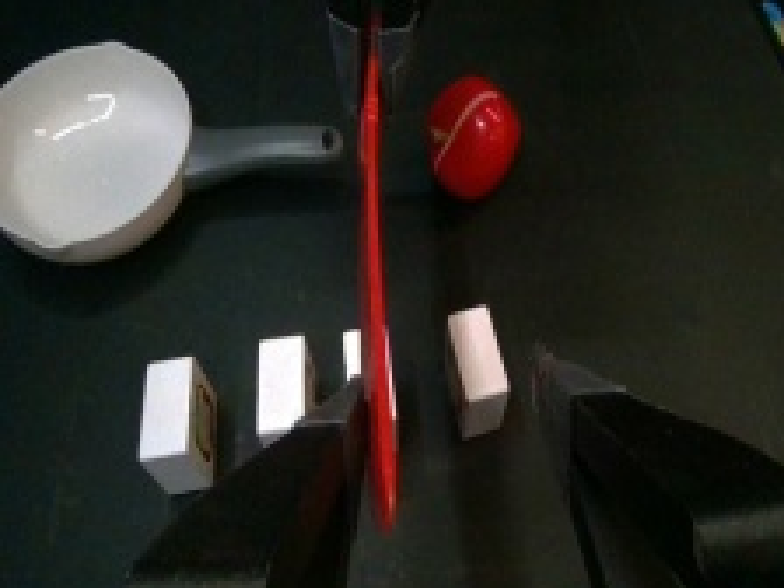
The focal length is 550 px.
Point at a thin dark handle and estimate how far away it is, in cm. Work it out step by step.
Position in the image: (264, 145)
Edges: (187, 159), (334, 159)
Size in the image = 334 - 187 = 147 px
Real size: about 9.5 cm
Depth = focal length * real size / size in the image = 550 * 9.5 / 147 = 35.5 cm
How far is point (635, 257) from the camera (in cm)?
36.0
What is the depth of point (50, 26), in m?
0.448
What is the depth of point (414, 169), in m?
0.387
